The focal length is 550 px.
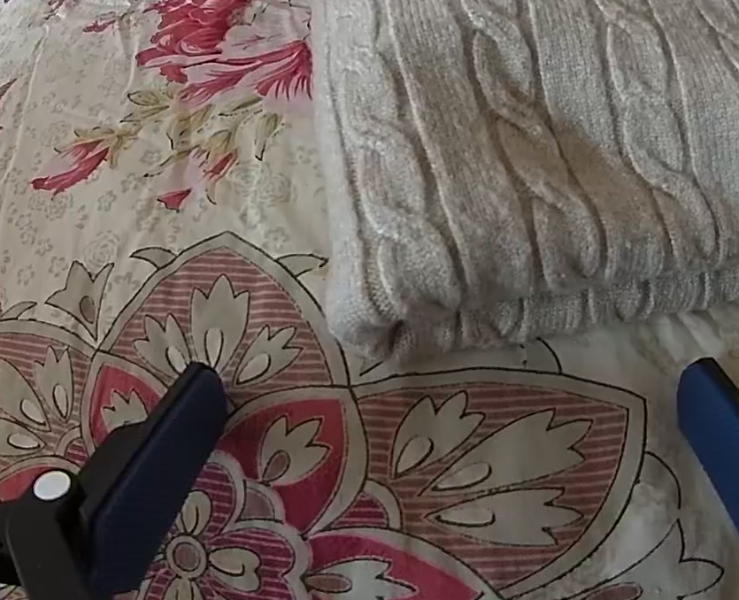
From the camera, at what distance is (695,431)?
0.304 feet

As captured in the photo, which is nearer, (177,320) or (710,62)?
(710,62)

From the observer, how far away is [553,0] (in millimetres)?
97

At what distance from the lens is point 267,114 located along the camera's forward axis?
0.17 metres

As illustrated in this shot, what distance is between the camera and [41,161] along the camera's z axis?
17.5 centimetres

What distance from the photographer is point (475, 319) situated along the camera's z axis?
0.358 feet

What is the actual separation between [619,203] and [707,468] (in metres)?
0.06

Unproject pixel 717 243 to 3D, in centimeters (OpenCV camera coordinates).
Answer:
(7.1, -1.0, 9.5)

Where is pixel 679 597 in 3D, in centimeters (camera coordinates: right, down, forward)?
(5.6, 6.1, 8.2)

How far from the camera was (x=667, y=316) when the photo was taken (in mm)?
113

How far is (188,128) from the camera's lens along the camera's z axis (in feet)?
0.55

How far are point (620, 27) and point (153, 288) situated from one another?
13.0 cm

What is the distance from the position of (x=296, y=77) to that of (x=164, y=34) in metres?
0.08

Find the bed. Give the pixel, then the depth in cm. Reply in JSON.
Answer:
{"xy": [40, 191], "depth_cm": 16.7}

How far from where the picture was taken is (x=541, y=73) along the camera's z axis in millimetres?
99

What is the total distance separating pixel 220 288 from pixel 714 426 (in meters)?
0.12

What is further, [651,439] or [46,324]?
[46,324]
